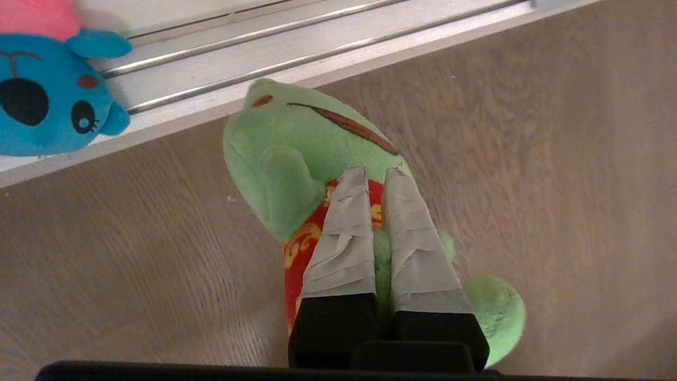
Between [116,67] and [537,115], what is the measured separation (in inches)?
31.22

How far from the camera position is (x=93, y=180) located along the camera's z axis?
47.9 centimetres

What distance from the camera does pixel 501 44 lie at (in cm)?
71.4

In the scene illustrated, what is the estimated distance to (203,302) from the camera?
1.804 feet

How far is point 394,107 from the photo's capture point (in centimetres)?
63.9

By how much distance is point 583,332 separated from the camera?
2.717 feet

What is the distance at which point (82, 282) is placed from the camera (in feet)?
1.596

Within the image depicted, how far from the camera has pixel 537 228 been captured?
2.510ft

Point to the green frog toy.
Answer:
[296, 153]

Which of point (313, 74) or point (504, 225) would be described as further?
point (504, 225)

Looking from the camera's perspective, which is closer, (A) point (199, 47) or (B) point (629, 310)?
(A) point (199, 47)

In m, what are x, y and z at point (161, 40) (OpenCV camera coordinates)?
(-0.220, -0.192, 0.423)

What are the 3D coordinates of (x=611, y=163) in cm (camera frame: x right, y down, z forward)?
(69.0, -7.9, 85.6)

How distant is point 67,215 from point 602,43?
1.153 m

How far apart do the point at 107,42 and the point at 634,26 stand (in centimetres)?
114.8

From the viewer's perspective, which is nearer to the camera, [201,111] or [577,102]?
[201,111]

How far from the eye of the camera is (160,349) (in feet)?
1.750

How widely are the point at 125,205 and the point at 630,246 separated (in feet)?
3.650
